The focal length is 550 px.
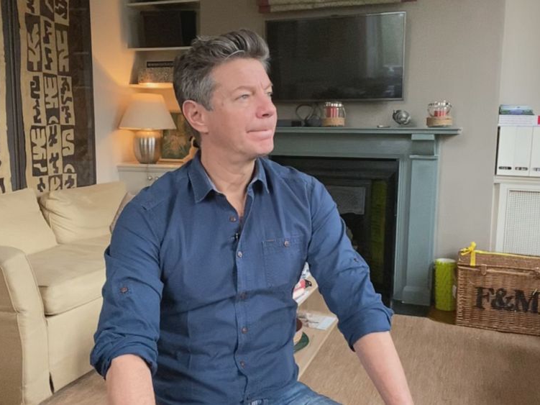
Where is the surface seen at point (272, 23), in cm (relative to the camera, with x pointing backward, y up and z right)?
(-354, 115, 1)

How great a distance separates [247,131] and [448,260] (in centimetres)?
249

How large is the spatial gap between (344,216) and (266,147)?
99.8 inches

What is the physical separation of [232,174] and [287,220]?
0.15m

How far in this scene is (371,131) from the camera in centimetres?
325

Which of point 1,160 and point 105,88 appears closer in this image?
point 1,160

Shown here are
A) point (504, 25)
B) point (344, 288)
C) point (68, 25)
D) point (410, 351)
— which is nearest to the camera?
point (344, 288)

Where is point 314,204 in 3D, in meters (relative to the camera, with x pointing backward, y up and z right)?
(-1.22, 0.00, 0.10)

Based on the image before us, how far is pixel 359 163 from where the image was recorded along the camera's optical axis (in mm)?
3432

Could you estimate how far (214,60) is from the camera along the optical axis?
3.68ft

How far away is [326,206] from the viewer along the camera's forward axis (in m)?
1.23

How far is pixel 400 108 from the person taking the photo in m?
3.37

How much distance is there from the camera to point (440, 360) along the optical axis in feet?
8.43

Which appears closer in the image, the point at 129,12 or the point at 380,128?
the point at 380,128

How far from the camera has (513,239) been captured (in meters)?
3.28

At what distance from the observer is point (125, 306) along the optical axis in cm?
98

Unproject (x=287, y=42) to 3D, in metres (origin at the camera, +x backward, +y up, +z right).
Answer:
(-3.52, 1.02, 0.11)

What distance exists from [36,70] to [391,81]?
7.20ft

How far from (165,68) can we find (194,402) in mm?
3462

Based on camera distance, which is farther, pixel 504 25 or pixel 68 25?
pixel 68 25

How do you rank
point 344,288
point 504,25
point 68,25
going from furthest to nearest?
1. point 68,25
2. point 504,25
3. point 344,288

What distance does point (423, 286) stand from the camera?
3340 millimetres

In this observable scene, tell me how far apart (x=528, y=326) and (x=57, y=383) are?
7.62 ft
